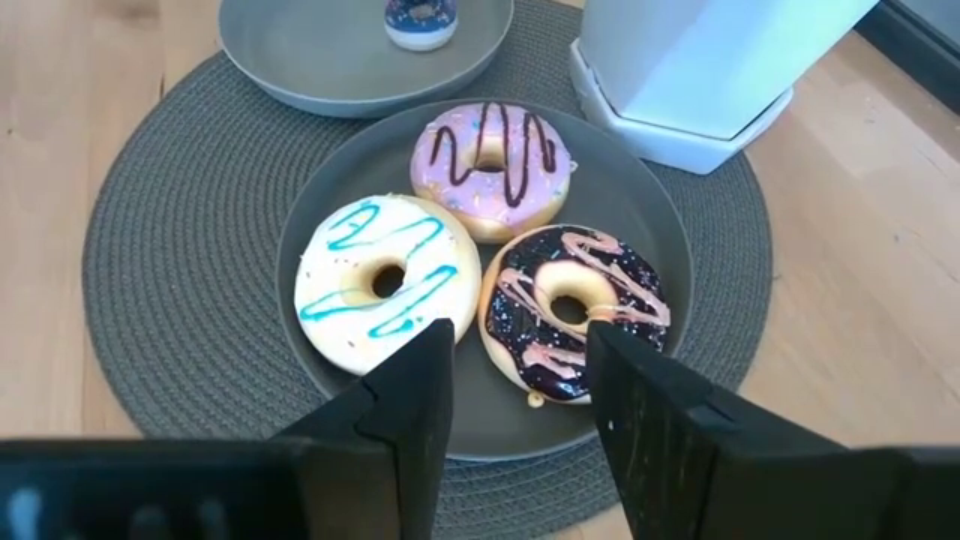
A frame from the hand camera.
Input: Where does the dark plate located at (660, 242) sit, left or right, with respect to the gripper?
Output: right
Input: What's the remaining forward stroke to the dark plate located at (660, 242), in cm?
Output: 14.9 centimetres
